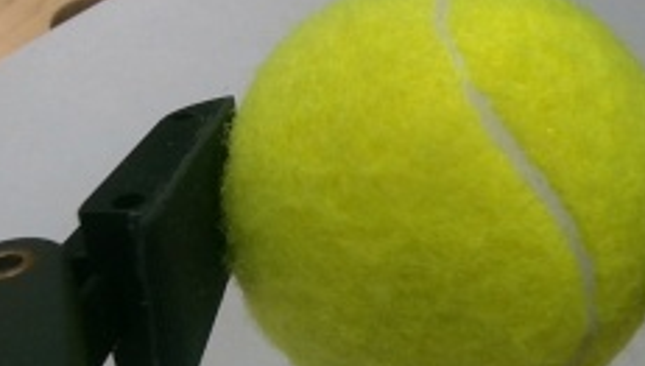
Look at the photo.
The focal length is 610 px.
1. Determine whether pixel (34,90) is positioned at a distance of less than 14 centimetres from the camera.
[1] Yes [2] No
2
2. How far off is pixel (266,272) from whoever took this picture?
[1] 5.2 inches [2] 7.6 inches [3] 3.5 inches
3
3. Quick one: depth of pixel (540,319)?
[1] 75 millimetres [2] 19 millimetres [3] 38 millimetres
1
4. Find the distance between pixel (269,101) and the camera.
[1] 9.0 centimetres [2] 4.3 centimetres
1
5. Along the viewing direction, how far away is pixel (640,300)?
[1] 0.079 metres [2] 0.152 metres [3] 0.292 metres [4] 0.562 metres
1
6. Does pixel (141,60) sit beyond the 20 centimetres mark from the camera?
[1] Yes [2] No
1
